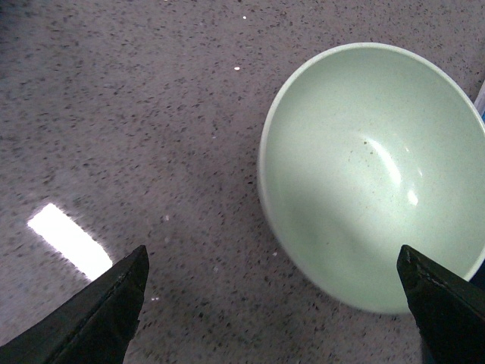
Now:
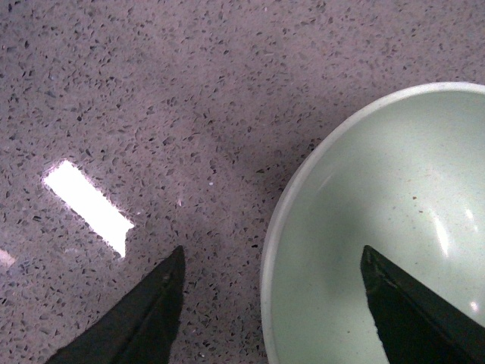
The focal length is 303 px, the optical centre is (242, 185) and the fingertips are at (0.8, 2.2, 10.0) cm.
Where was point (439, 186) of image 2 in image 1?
[381, 131]
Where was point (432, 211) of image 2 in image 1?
[379, 152]
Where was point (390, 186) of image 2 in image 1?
[346, 135]
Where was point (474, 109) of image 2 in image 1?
[387, 63]
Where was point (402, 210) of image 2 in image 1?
[357, 153]
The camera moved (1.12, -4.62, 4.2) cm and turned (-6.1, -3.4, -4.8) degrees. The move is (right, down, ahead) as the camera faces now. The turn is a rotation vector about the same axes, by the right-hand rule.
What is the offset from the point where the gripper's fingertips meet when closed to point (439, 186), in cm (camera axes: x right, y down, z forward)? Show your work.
Same point in image 1: (381, 131)
Lens distortion: small
Corrected for the turn = (381, 131) rotated by (6.1, 3.4, 4.8) degrees = (413, 108)
Parallax in y = 108 - 186 = -78 px
Pixels from centre = 108 - 185 = -77 px
Depth = (focal length * move down - pixels from centre * move ahead) / parallax = (303 * (-4.62) - (-77) * 4.2) / (-78) = (-1399.86 - (-323.4)) / (-78) = -1076.46 / (-78) = 13.8 cm
Right of the camera = (x - centre x) * depth / focal length = (439 - 242) * 13.8 / 303 = 9.0 cm
Down from the camera = (y - centre y) * depth / focal length = (186 - 185) * 13.8 / 303 = 0.0 cm
From the fingertips = (right, down, depth) - fingertips = (9.0, 0.0, 13.8) - (0.8, 2.2, 10.0) = (8.2, -2.2, 3.8) cm
Between the fingers? no
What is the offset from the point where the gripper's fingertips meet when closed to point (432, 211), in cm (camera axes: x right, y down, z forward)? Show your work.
Same point in image 1: (379, 152)
Lens distortion: small
Corrected for the turn = (379, 152) rotated by (6.1, 3.4, 4.8) degrees = (407, 130)
Parallax in y = 130 - 211 = -81 px
Pixels from centre = 130 - 185 = -55 px
Depth = (focal length * move down - pixels from centre * move ahead) / parallax = (303 * (-4.62) - (-55) * 4.2) / (-81) = (-1399.86 - (-231)) / (-81) = -1168.86 / (-81) = 14.4 cm
Right of the camera = (x - centre x) * depth / focal length = (432 - 242) * 14.4 / 303 = 9.0 cm
Down from the camera = (y - centre y) * depth / focal length = (211 - 185) * 14.4 / 303 = 1.2 cm
From the fingertips = (right, down, depth) - fingertips = (9.0, 1.2, 14.4) - (0.8, 2.2, 10.0) = (8.2, -1.0, 4.4) cm
Between the fingers? no
